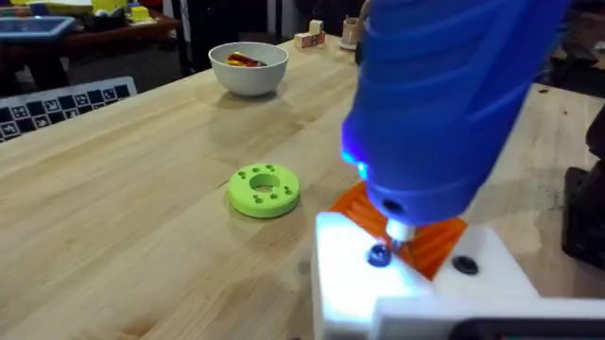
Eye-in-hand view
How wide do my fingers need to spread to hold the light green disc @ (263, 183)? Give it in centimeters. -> 8.3 cm
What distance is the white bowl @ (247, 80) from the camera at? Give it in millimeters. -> 614 mm
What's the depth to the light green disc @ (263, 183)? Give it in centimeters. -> 44.3 cm
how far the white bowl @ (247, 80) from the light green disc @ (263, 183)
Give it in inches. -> 9.9 in
